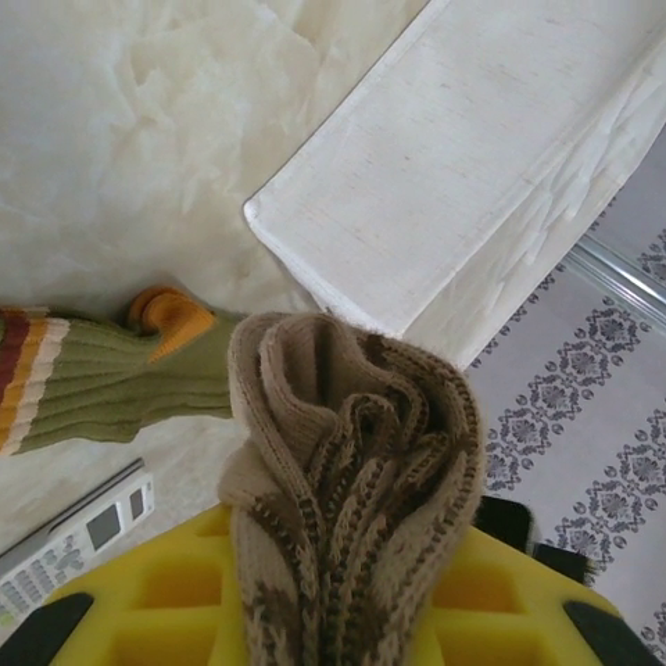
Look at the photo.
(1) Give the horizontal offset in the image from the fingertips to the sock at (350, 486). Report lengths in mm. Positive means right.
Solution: 3
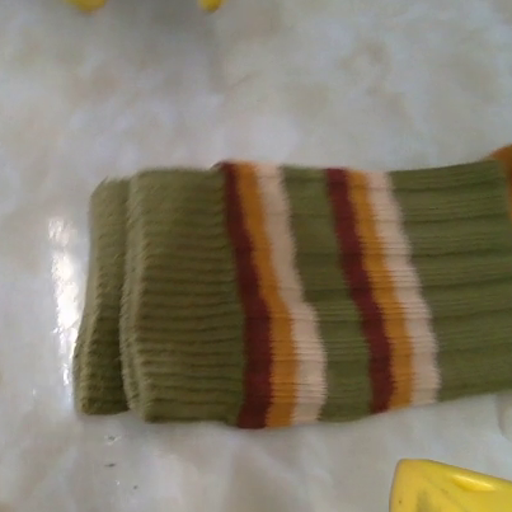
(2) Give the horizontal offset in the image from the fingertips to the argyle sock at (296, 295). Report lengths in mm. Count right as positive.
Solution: 37
